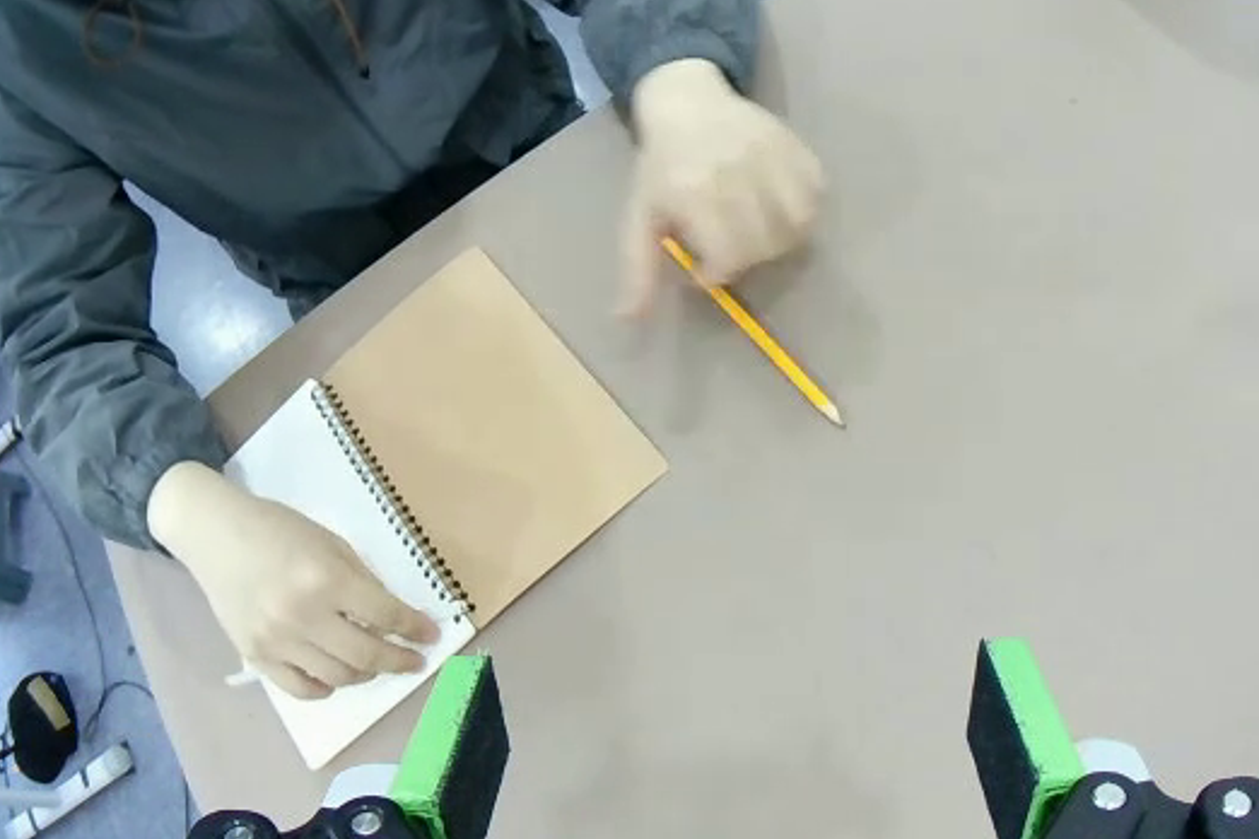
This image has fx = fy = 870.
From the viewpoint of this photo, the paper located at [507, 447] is 19.7 in away.
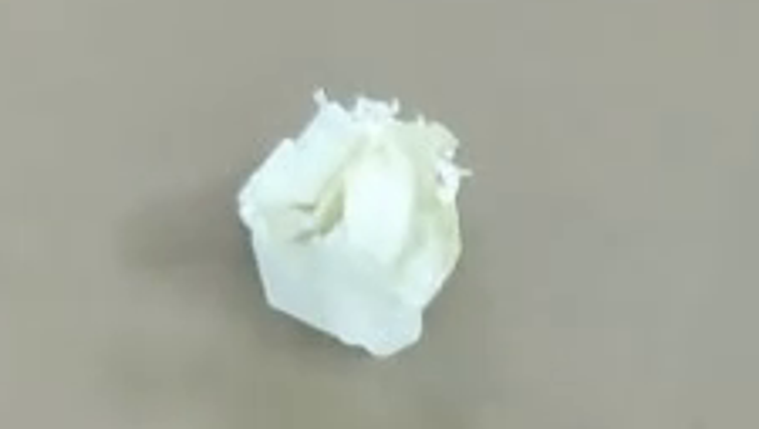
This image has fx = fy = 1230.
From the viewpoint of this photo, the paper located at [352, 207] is 11.5 in away.
